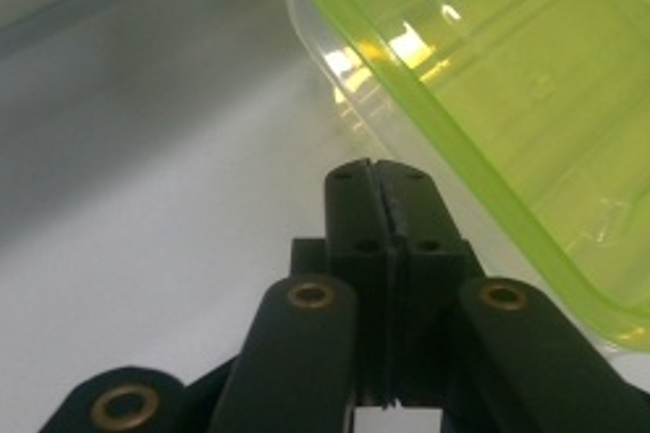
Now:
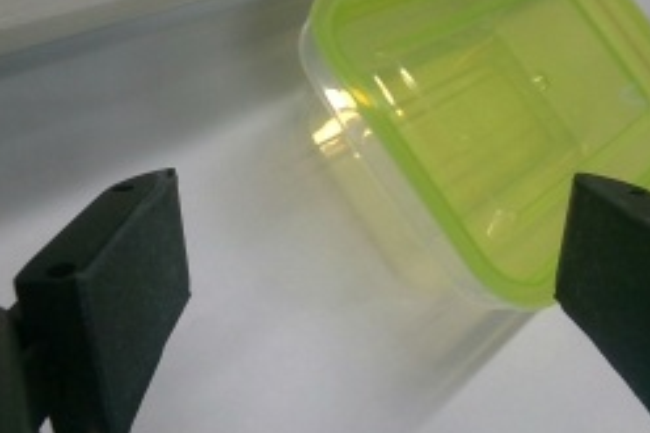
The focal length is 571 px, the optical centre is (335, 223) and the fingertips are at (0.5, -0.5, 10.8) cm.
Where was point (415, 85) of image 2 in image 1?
[462, 22]
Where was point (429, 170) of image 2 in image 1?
[481, 143]
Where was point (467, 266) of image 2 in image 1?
[549, 284]
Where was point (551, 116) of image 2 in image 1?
out of view
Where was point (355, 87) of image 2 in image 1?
[366, 44]
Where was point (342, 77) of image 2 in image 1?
[347, 33]
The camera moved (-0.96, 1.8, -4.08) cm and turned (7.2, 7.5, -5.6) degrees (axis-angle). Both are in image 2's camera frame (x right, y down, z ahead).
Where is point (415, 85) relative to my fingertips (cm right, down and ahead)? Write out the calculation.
In image 1: (462, 22)
Lens distortion: small
Corrected for the turn = (462, 22) rotated by (-7.2, -7.5, 5.6) degrees = (397, 112)
Disparity in y = 112 - 85 = 27 px
Pixels from centre = 112 - 223 = -111 px
Depth = (focal length * move down - pixels from centre * move ahead) / disparity = (571 * 1.8 - (-111) * (-4.08)) / 27 = (1027.8 - 452.88) / 27 = 574.92 / 27 = 21.3 cm
Right of the camera = (x - centre x) * depth / focal length = (415 - 335) * 21.3 / 571 = 3.0 cm
Down from the camera = (y - centre y) * depth / focal length = (85 - 223) * 21.3 / 571 = -5.1 cm
Offset = (right, down, depth) - fingertips = (3.0, -5.1, 21.3) - (0.5, -0.5, 10.8) = (2.5, -4.6, 10.5) cm
Would closing now pinch that exact spot? no
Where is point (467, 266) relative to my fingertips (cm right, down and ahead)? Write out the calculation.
In image 1: (549, 284)
Lens distortion: small
Corrected for the turn = (549, 284) rotated by (-7.2, -7.5, 5.6) degrees = (461, 371)
Disparity in y = 371 - 266 = 105 px
Pixels from centre = 371 - 223 = 148 px
Depth = (focal length * move down - pixels from centre * move ahead) / disparity = (571 * 1.8 - 148 * (-4.08)) / 105 = (1027.8 - (-603.84)) / 105 = 1631.64 / 105 = 15.5 cm
Right of the camera = (x - centre x) * depth / focal length = (467 - 335) * 15.5 / 571 = 3.6 cm
Down from the camera = (y - centre y) * depth / focal length = (266 - 223) * 15.5 / 571 = 1.2 cm
Offset = (right, down, depth) - fingertips = (3.6, 1.2, 15.5) - (0.5, -0.5, 10.8) = (3.1, 1.7, 4.7) cm
Would closing now pinch that exact spot? no
